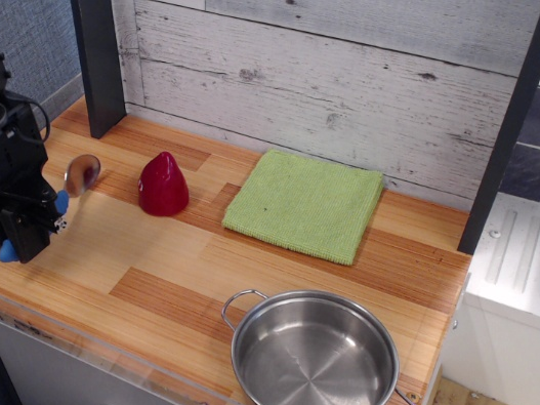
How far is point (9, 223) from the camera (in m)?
0.418
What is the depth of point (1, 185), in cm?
40.7
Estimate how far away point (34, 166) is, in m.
0.424
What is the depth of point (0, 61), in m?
0.393
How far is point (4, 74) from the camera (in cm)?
39.8
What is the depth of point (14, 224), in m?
0.416
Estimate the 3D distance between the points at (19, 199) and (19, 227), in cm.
1.9
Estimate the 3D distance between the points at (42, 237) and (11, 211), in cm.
4.4
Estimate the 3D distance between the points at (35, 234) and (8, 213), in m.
0.036
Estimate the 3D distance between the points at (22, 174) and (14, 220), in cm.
3.1
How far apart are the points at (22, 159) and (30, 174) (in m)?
0.011
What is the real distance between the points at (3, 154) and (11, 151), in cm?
0.7
